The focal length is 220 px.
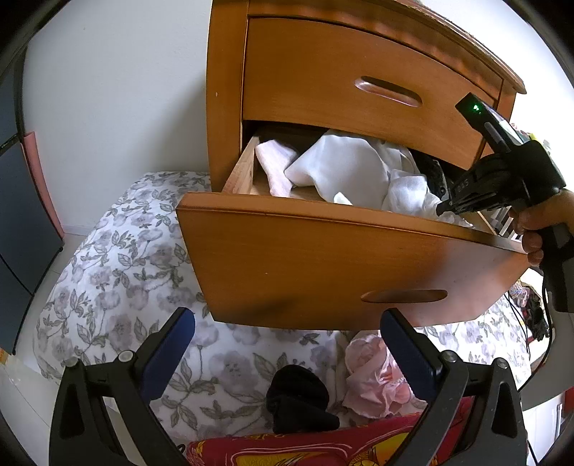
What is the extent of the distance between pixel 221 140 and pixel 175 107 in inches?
19.43

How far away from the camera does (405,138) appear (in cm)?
25.6

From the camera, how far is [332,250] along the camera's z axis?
0.454 ft

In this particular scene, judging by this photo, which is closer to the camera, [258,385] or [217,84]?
[217,84]

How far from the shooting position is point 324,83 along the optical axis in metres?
0.216

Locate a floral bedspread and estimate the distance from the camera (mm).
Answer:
(118, 265), 386 mm

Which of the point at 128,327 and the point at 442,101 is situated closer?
the point at 442,101

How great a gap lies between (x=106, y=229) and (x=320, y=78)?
61.4 cm

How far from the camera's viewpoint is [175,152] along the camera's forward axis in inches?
25.91

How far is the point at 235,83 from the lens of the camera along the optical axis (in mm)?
212

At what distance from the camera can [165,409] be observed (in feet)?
0.724

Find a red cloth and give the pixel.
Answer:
(323,448)

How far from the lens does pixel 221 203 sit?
121 millimetres

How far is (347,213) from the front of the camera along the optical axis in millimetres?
125

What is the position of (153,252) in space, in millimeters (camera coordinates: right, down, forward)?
(-295, 13, 426)

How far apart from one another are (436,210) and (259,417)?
15.02 inches

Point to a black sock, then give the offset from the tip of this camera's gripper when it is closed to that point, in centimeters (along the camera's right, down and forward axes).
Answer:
[298,402], offset (1.4, 14.2, 7.4)

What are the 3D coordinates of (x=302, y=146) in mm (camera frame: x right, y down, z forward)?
(27, -167, 339)

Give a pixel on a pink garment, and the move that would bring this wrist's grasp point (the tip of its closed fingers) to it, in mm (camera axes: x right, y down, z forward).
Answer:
(373, 376), offset (116, 139, 108)

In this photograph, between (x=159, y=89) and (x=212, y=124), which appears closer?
(x=212, y=124)

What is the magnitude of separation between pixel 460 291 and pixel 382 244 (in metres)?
0.138
